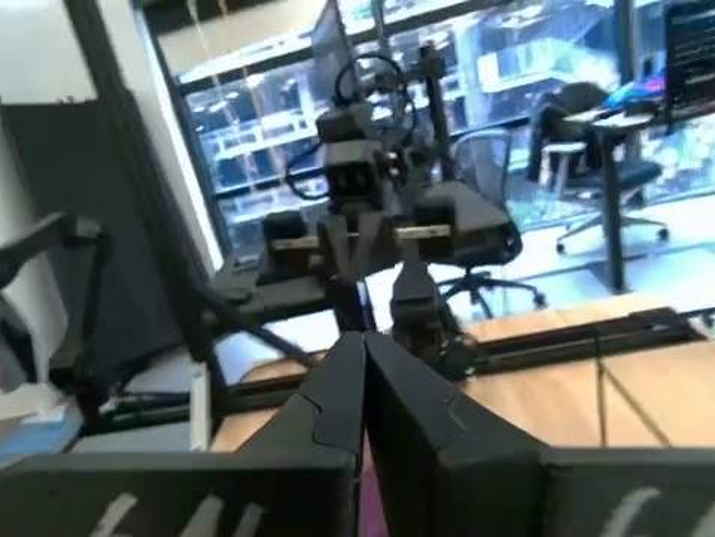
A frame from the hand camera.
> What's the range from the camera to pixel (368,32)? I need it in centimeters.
The depth is 337.4 cm.
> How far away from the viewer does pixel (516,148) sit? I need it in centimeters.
It's 357.7 cm away.
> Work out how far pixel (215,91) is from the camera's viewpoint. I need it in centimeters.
Roughly 346.9 cm.
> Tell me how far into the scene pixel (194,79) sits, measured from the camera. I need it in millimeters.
Its depth is about 3444 mm.
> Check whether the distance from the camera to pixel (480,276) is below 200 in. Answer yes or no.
yes
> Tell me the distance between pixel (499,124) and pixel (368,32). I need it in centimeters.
~113.3 cm
